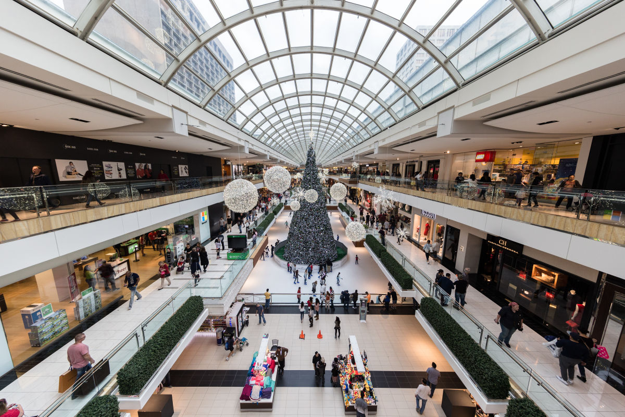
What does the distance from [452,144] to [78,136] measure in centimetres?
1766

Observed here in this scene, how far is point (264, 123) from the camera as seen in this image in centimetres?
2470

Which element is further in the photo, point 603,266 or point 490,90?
point 490,90

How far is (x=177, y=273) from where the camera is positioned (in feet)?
39.7

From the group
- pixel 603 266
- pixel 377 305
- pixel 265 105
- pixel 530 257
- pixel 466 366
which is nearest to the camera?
pixel 603 266

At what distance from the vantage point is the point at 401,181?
16.2m

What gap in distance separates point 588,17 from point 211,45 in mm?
13623

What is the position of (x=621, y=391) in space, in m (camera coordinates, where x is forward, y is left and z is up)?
(5.43, -7.31, -4.33)

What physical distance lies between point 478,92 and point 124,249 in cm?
1948

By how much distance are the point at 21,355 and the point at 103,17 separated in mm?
10272

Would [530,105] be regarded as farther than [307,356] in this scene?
No

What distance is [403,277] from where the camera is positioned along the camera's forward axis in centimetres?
1077

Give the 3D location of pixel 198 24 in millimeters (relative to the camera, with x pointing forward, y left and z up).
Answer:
(9969, 4962, 7969)

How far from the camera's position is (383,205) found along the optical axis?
59.0 feet

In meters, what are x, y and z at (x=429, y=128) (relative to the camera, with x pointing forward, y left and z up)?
(10.81, -5.50, 3.76)

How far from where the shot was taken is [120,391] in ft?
17.4

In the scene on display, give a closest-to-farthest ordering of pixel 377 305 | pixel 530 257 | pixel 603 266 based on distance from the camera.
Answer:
pixel 603 266 < pixel 530 257 < pixel 377 305

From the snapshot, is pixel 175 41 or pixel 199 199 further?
pixel 199 199

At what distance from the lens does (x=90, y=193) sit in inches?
272

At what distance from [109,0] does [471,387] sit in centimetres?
1404

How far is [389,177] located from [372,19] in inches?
428

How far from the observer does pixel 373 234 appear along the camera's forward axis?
59.9ft

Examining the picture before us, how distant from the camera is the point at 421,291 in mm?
10031
